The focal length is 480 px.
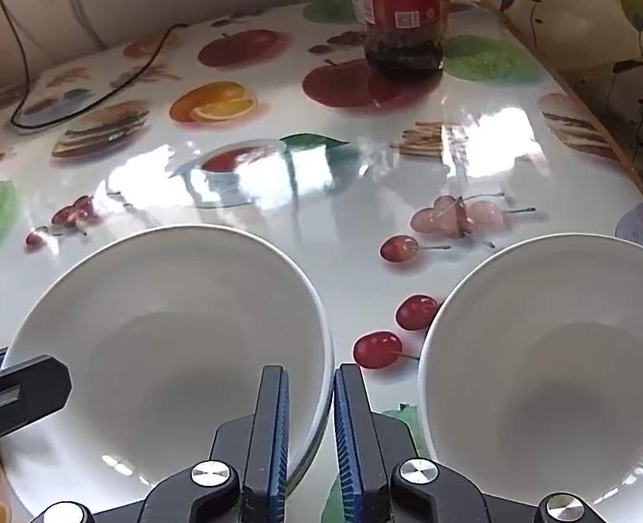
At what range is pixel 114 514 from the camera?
70 mm

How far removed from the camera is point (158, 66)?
44.8 cm

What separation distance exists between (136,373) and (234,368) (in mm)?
38

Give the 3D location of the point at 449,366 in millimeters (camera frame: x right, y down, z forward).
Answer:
(38, 31, 135)

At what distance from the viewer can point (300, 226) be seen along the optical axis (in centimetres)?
25.8

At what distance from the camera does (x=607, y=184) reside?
23.9cm

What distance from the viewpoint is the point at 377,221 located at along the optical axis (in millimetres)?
251

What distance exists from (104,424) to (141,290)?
51mm

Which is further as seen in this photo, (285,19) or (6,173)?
(285,19)

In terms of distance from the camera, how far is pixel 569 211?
9.12 inches

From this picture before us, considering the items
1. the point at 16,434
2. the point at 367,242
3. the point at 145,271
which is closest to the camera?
the point at 16,434

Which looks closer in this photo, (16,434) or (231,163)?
(16,434)

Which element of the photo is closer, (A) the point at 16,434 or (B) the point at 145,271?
(A) the point at 16,434

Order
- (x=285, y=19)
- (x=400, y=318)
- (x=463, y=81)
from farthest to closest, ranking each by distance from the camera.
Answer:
(x=285, y=19), (x=463, y=81), (x=400, y=318)

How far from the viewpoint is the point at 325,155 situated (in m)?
0.296

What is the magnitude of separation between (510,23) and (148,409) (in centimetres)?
46.3

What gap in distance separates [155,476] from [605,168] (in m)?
0.282

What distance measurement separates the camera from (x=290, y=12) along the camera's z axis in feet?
1.611

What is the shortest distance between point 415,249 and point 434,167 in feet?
0.214

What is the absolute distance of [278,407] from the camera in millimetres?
105

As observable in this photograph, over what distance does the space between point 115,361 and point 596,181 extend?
10.35 inches

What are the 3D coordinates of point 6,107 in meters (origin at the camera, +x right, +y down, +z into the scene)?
(-0.394, -0.193, 0.480)

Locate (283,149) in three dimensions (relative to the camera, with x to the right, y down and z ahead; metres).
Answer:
(-0.025, -0.073, 0.306)
